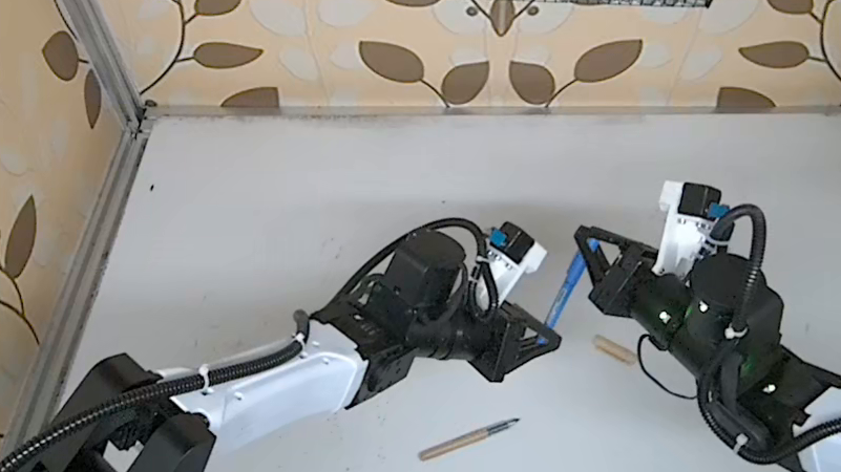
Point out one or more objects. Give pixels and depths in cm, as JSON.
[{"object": "beige pen cap", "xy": [626, 356], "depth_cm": 95.0}]
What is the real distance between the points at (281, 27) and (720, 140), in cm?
70.4
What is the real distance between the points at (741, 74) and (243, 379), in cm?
94.3
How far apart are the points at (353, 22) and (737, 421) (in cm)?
76.7
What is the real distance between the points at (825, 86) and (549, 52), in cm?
44.3
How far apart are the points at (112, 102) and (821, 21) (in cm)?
108.4
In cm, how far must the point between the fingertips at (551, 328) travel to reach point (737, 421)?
24.1
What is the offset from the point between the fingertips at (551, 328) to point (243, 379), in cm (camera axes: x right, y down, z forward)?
-25.0, -1.7, -29.1
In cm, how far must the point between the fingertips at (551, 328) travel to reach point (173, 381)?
43.3
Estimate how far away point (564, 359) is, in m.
0.813
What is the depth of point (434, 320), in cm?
70.1
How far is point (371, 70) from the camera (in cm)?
120.8
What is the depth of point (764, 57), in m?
1.182
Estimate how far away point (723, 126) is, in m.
1.222
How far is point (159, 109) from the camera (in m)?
1.262
